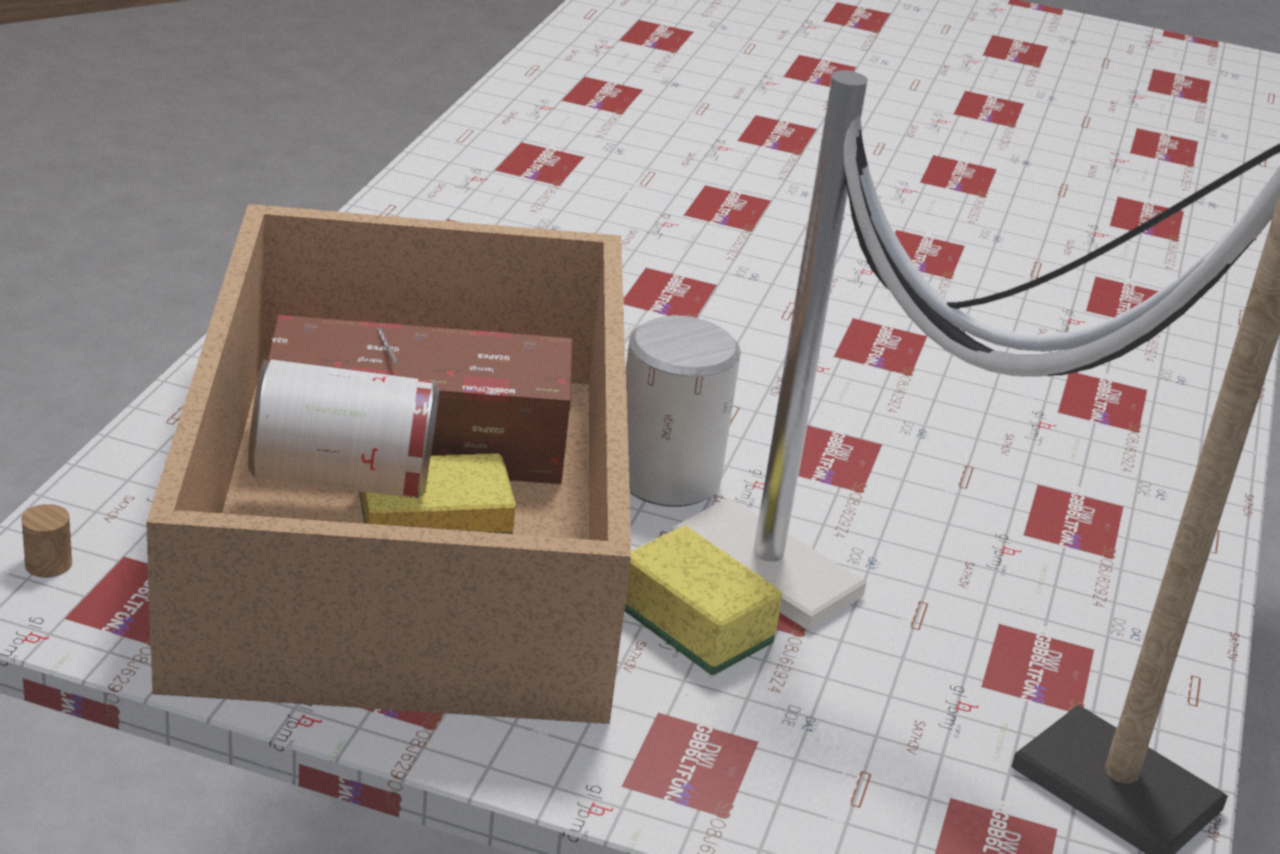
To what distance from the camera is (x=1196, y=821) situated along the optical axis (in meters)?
1.110

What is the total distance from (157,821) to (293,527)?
1.389 meters

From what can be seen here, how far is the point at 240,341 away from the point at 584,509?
0.250 meters

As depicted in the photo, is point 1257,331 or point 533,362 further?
point 533,362

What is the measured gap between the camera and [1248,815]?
255.5 cm

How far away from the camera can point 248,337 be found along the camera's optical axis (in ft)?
4.404

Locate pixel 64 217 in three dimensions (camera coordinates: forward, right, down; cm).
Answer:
(357.1, -102.8, -37.4)

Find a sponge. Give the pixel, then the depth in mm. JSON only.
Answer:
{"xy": [701, 600], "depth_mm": 1189}

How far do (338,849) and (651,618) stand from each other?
1236 mm

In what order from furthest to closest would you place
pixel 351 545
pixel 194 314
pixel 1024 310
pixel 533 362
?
pixel 194 314, pixel 1024 310, pixel 533 362, pixel 351 545

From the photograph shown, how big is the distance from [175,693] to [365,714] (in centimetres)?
10.8

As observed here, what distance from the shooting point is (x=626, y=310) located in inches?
61.43

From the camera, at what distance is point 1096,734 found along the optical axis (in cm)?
116.3

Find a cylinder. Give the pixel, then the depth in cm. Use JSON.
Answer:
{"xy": [47, 540], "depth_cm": 119.3}

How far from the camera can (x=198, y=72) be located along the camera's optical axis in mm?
4163

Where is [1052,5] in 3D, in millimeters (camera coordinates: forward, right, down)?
(5058, 1044, -1067)

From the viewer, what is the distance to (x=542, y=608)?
110.2 centimetres

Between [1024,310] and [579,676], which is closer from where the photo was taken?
[579,676]

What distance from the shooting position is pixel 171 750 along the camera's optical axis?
2.450 metres
